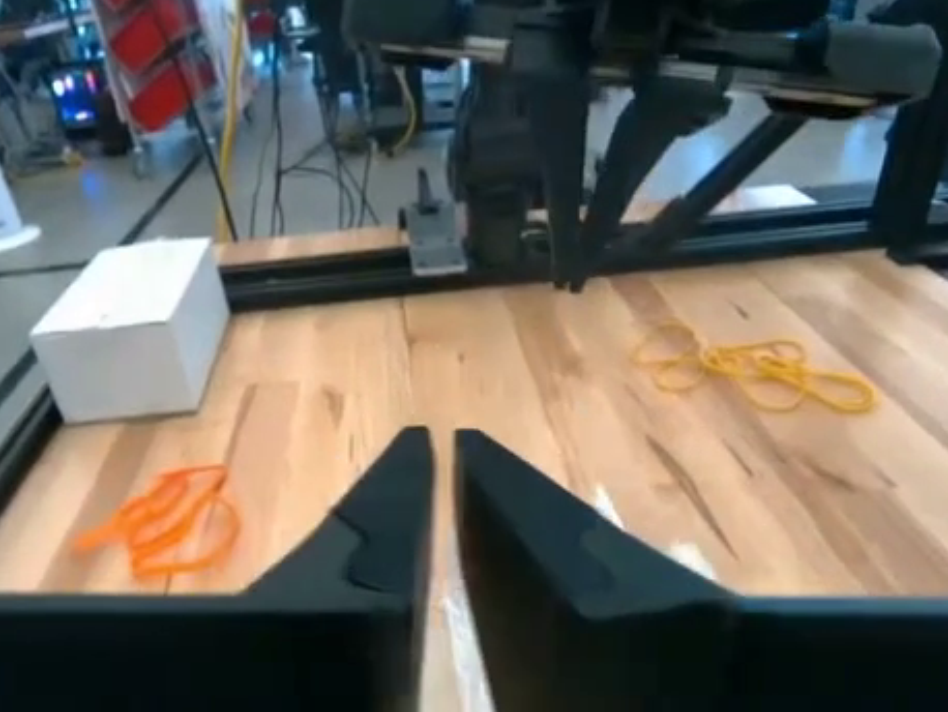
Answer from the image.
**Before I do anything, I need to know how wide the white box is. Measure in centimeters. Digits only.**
16.2

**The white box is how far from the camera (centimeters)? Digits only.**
46.4

